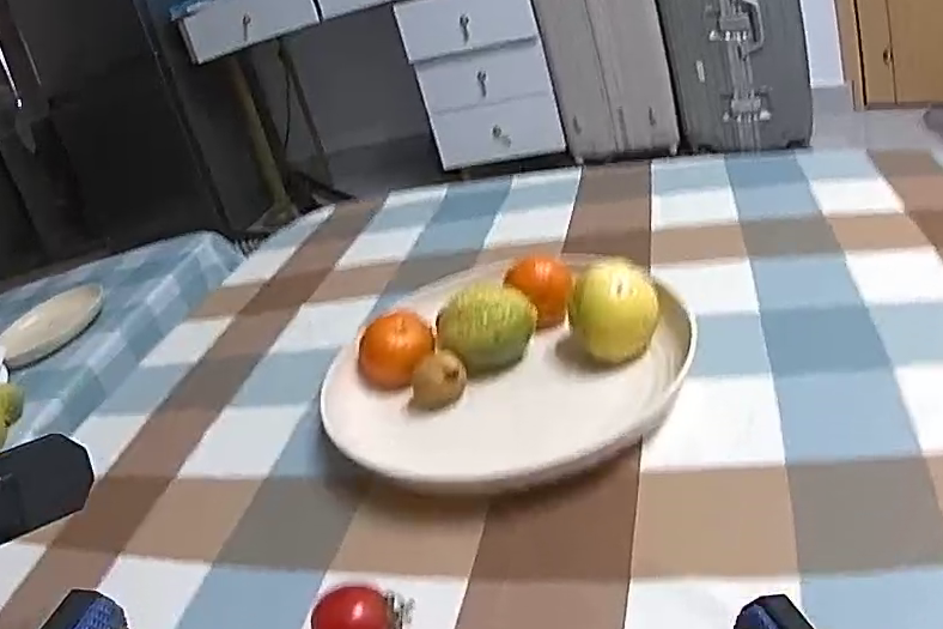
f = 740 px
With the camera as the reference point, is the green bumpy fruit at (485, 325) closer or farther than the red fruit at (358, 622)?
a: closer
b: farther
b
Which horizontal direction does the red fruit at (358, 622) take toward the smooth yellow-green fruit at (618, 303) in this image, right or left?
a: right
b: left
a
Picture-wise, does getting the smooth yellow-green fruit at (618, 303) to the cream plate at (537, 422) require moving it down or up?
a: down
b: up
a
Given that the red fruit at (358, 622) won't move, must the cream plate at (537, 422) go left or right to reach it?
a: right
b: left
b
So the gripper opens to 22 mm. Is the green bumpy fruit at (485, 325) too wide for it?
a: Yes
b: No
a
